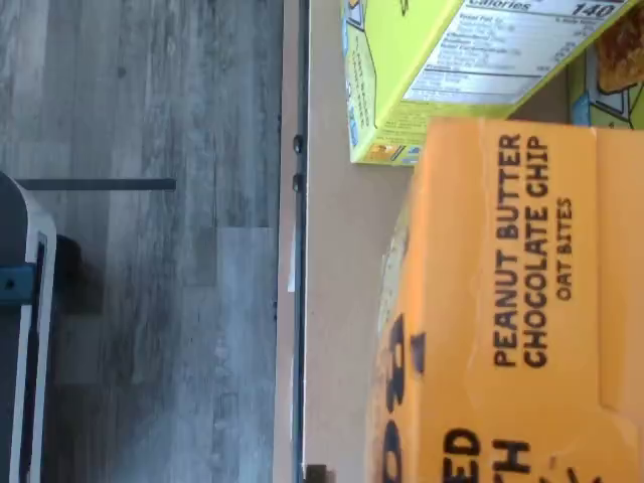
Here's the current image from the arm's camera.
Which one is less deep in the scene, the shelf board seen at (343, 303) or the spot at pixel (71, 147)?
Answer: the shelf board seen at (343, 303)
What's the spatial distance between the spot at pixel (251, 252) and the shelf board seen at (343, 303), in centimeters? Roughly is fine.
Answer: 74 cm
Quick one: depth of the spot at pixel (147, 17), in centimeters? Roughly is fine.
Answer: 106 cm
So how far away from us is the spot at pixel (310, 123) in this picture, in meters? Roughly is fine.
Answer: 0.28 m
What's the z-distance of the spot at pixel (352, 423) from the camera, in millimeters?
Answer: 257 mm
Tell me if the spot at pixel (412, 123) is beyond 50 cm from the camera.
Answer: no
